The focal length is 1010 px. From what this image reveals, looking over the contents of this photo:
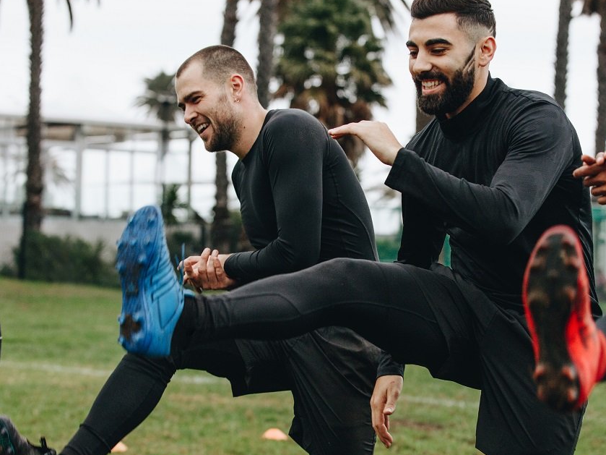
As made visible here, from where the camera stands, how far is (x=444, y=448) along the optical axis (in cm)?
832

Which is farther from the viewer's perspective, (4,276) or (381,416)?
(4,276)

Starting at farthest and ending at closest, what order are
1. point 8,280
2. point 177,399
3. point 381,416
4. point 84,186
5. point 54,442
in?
point 84,186 > point 8,280 > point 177,399 > point 54,442 > point 381,416

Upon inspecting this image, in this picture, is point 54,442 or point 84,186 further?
point 84,186

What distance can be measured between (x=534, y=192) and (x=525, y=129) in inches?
12.2

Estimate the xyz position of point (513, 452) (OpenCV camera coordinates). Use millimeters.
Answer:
(798, 851, 3801)

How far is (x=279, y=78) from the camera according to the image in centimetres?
2973

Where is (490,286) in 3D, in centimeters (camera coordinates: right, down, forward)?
(75, 24, 401)

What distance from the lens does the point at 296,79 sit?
95.5 feet

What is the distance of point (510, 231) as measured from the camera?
3524 millimetres

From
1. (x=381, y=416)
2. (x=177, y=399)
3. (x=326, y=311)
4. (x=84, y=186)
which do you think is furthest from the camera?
(x=84, y=186)

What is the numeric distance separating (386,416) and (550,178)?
4.30 feet

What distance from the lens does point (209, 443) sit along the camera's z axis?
27.9 ft

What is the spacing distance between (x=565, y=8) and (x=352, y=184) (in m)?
18.4

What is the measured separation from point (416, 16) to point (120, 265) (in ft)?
5.20

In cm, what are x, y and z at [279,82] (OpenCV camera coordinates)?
(-68, -426, 2973)

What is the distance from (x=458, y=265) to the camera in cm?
416

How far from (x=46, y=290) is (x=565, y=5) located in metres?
14.2

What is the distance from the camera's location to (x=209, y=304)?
331cm

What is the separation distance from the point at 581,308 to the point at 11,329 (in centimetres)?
1593

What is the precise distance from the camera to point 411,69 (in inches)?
158

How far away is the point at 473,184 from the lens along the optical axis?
11.5ft

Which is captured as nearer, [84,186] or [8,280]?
[8,280]
